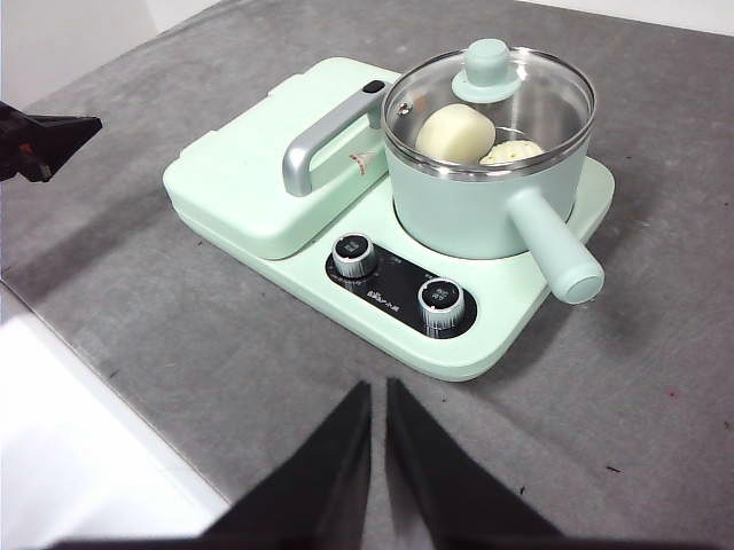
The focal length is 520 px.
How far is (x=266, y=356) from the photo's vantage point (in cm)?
44.0

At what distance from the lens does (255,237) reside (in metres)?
0.422

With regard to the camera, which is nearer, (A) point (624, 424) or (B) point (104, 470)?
(A) point (624, 424)

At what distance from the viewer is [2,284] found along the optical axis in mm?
542

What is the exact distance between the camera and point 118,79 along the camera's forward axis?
80.9 cm

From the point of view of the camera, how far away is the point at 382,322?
38.2cm

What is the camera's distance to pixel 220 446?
0.394m

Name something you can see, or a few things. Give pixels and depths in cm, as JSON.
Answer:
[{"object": "steamer", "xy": [487, 172], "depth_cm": 34.4}]

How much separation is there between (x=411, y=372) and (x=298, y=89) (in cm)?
32.5

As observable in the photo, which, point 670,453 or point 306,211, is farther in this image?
point 306,211

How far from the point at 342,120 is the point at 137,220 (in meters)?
0.288

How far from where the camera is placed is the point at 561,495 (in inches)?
13.41

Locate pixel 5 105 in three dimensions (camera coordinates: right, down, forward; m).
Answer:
(-0.317, -0.143, 0.441)

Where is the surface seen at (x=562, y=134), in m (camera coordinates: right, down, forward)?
(0.140, -0.105, 0.390)

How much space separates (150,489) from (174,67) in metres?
0.665

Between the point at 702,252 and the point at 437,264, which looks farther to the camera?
the point at 702,252

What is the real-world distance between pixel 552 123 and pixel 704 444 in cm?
25.3

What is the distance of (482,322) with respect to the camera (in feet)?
1.215
